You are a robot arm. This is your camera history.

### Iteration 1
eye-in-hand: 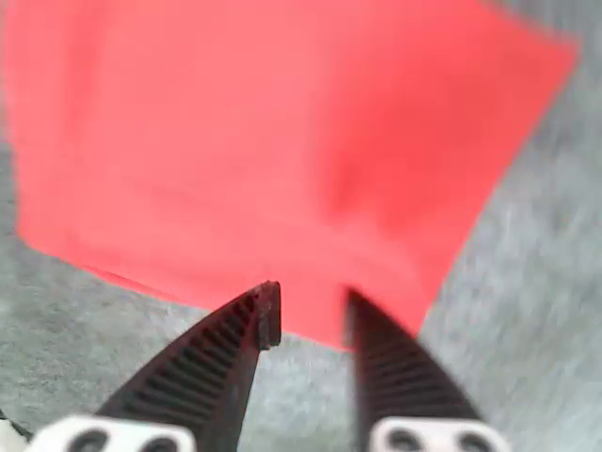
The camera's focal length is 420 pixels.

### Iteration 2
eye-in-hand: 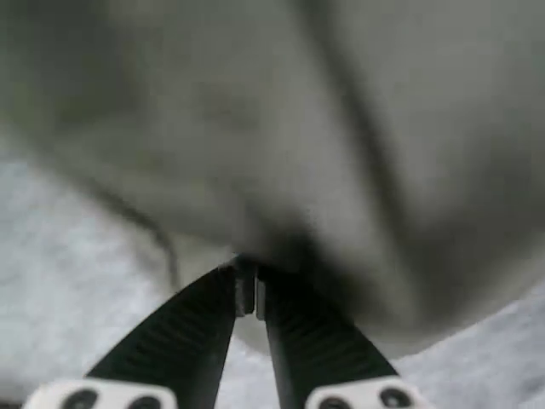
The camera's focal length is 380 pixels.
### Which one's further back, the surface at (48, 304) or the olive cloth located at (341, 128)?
The surface at (48, 304).

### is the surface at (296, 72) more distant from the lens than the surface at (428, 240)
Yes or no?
No.

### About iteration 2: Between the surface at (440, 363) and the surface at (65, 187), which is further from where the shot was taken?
The surface at (440, 363).

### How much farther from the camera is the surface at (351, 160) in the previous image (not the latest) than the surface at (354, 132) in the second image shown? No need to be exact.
6 centimeters.

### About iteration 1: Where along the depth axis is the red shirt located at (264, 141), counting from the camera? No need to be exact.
Roughly 16 centimeters.

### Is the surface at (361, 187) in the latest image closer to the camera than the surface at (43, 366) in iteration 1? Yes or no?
Yes.

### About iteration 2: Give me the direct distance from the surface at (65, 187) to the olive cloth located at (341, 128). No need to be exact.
Roughly 9 centimeters.

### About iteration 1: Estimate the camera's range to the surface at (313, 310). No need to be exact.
Roughly 21 centimeters.

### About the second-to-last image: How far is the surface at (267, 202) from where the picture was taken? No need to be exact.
Roughly 17 centimeters.

